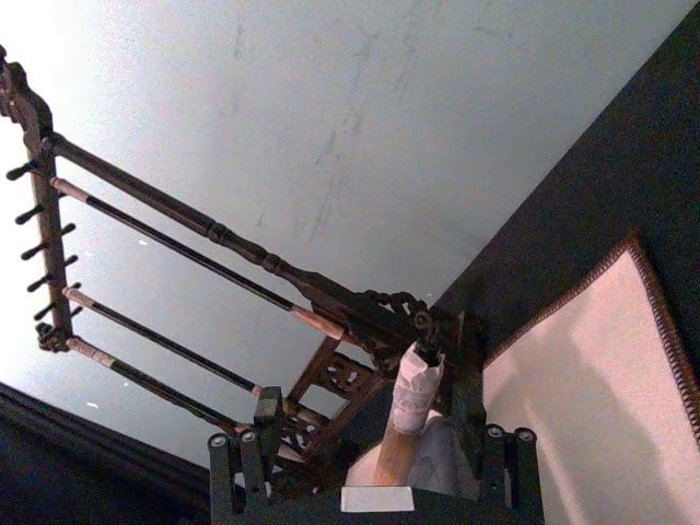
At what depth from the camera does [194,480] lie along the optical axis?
1.02 metres

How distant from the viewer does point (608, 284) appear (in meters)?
0.21

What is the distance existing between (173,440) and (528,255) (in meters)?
0.95

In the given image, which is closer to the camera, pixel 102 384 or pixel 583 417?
pixel 583 417

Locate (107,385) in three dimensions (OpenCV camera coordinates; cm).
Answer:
(-50.2, 25.7, 89.4)

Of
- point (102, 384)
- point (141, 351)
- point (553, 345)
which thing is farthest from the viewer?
point (102, 384)

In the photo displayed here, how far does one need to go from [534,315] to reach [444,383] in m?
0.07

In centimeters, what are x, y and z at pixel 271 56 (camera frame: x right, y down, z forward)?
(-6.6, -18.0, 37.3)

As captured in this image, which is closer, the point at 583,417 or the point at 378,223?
the point at 583,417

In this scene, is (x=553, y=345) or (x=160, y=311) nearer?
(x=553, y=345)

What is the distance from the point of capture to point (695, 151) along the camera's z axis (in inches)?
8.16

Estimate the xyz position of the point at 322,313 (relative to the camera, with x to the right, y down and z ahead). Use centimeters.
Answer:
(-1.7, 3.4, 29.3)

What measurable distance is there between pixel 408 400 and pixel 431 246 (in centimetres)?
31.2

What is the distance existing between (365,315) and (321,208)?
0.20 m

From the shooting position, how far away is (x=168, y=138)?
45.8 cm

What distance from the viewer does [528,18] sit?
30.2cm

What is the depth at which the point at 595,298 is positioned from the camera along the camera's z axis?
0.22 metres

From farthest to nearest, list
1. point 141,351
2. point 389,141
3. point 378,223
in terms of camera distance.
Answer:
point 141,351, point 378,223, point 389,141

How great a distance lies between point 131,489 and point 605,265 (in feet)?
3.69

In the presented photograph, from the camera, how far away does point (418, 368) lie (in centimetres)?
14.7

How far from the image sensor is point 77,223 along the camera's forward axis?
58.9cm

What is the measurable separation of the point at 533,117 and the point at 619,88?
0.06 m

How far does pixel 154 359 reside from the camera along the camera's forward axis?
0.77m
